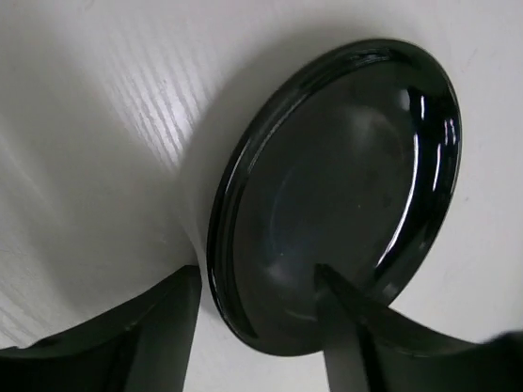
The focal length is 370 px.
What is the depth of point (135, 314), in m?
0.092
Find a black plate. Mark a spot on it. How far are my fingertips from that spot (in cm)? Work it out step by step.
Where the fingertips would meet: at (253, 271), depth ~ 14.9 cm
Black plate: at (341, 173), depth ~ 16.5 cm
Forward = object depth - fingertip depth = 16.5 - 14.9 = 1.6 cm
Right of the fingertips ~ 3.9 cm
Down from the fingertips ~ -4.2 cm
Distance = sqrt(forward**2 + right**2 + down**2) = sqrt(1.6**2 + 3.9**2 + (-4.2)**2) = 6.0 cm
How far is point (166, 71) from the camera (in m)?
0.112
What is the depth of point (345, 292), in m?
0.108
